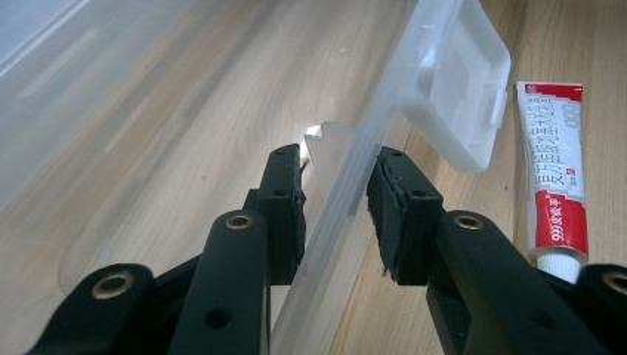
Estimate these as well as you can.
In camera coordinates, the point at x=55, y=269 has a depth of 195 millimetres.
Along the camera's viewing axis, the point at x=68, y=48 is 312 millimetres out.
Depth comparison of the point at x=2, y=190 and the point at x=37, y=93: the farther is the point at x=37, y=93.
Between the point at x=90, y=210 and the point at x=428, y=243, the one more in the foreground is the point at x=428, y=243.
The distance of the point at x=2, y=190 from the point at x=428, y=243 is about 303 millimetres.
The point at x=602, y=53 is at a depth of 209 millimetres.
